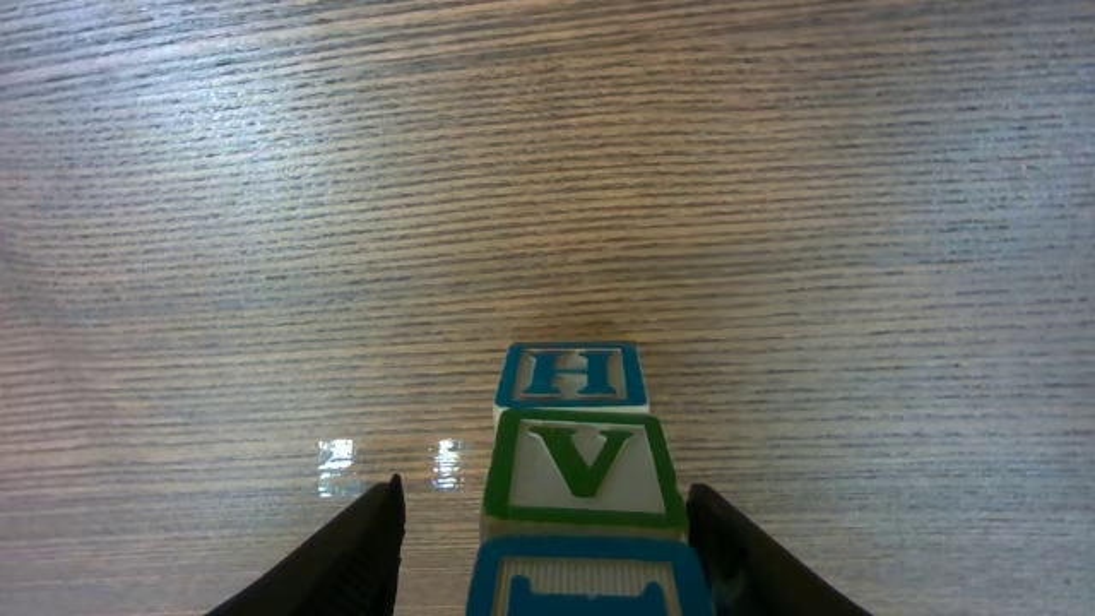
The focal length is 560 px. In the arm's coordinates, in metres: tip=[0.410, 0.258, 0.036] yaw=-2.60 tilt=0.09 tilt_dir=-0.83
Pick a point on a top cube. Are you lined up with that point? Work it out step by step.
Top cube: at (560, 375)
Where the gripper would land: (546, 385)
Error right in the image: about 0.003 m
Error up in the image: about 0.015 m
Image right, in the arm's axes = (cos(yaw), sin(yaw)) = (cos(-2.60), sin(-2.60)) = (-0.857, -0.516)
Image up, in the arm's axes = (-sin(yaw), cos(yaw)) = (0.516, -0.857)
Move = error right * image right + error up * image up = 0.003 * (-0.857, -0.516) + 0.015 * (0.516, -0.857) = (0.005, -0.014) m
Target = tip + move = (0.410, 0.258) + (0.005, -0.014) = (0.415, 0.244) m
Length of the move = sqrt(0.005^2 + (-0.014)^2) = 0.015 m
Lined up (within 0.02 m)? 0.015 < 0.02, so yes
